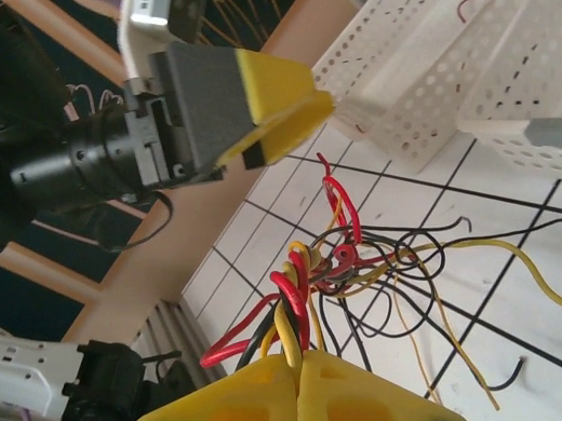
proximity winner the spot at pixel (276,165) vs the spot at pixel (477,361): The spot at pixel (477,361)
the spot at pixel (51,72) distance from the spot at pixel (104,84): 0.500 meters
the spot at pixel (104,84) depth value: 0.706 meters
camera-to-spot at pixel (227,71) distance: 0.192 meters
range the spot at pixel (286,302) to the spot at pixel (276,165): 0.636 meters
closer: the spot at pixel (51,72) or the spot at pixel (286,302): The spot at pixel (286,302)
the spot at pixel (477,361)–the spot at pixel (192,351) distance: 0.418 meters
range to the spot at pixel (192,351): 0.604 meters
